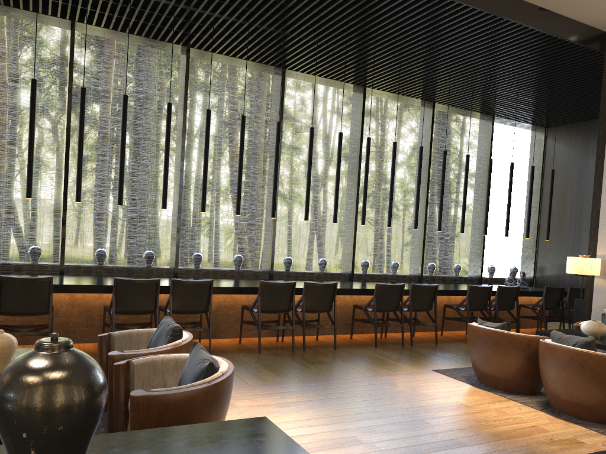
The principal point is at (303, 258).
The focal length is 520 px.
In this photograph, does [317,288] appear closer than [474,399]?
No

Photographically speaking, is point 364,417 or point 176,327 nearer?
point 176,327

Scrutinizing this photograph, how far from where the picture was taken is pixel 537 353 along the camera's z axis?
15.8 ft

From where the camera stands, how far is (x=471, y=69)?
757 cm

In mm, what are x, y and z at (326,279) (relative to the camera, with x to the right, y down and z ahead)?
(401, 357, 8757)

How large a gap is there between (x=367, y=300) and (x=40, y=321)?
4.26m

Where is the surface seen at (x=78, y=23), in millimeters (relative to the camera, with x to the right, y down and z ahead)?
(-2910, -3036, 6787)

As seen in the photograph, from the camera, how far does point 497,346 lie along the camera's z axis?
4.88 m

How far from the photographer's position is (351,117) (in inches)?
346

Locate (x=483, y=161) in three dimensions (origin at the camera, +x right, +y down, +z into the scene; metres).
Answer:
(3.56, -1.90, 10.31)

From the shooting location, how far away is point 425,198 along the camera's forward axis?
31.3ft

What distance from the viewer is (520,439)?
3.75 meters

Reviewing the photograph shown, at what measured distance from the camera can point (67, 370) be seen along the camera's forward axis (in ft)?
4.82

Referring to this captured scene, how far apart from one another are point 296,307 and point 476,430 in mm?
2953

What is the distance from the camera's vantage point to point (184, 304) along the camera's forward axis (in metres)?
5.65

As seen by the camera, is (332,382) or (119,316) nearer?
(332,382)

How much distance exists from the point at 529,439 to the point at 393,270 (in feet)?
19.0

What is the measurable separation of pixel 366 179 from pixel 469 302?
7.61 feet

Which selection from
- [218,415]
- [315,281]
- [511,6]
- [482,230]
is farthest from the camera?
[482,230]

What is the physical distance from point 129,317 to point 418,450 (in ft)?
12.8

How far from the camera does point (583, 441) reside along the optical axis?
3.79m

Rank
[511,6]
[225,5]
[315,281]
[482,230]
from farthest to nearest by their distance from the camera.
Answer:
[482,230], [315,281], [225,5], [511,6]

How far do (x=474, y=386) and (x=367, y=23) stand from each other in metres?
4.32
